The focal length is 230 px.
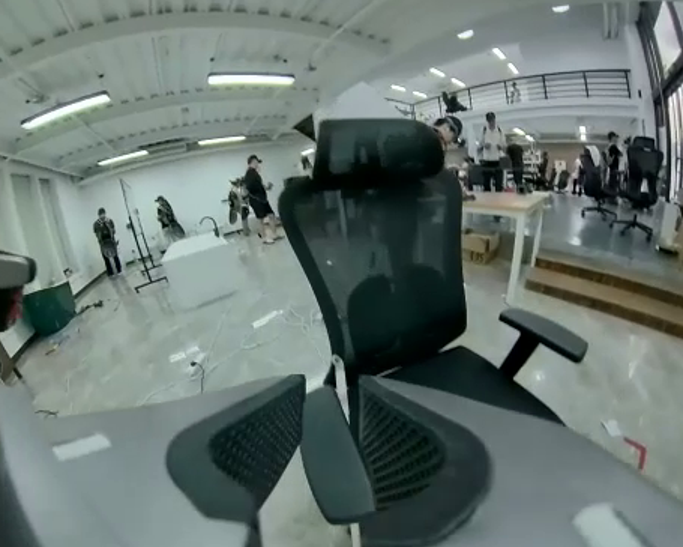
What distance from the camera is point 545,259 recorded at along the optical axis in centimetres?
173.5

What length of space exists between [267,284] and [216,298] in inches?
24.40

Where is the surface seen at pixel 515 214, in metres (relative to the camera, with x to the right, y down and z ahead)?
(1.196, -0.397, 1.307)

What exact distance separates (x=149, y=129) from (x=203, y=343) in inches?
188.46

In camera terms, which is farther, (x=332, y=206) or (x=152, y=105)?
(x=152, y=105)

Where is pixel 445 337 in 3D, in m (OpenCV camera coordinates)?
(0.337, 0.209, 0.691)

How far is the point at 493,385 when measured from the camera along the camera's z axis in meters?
0.54

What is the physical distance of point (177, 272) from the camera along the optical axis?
2.10 m

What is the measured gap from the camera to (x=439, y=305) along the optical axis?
2.102 ft

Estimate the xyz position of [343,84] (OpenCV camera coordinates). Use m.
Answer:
(0.038, -3.204, 3.168)

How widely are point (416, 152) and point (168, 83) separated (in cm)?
383.9

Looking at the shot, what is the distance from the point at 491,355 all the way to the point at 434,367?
2.882 ft

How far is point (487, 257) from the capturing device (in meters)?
2.28

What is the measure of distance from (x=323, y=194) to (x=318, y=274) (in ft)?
0.65

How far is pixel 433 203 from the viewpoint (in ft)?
1.97

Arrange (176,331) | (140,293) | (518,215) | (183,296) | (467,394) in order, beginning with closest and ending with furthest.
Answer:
1. (467,394)
2. (518,215)
3. (176,331)
4. (183,296)
5. (140,293)

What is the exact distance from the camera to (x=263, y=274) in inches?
114.94

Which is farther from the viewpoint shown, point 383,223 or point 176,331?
point 176,331

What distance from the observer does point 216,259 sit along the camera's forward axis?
7.630ft

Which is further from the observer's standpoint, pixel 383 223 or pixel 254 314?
pixel 254 314

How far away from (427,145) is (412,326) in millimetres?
499

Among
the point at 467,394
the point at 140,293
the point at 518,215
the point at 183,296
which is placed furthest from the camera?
the point at 140,293

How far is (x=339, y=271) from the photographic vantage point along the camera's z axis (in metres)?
0.57
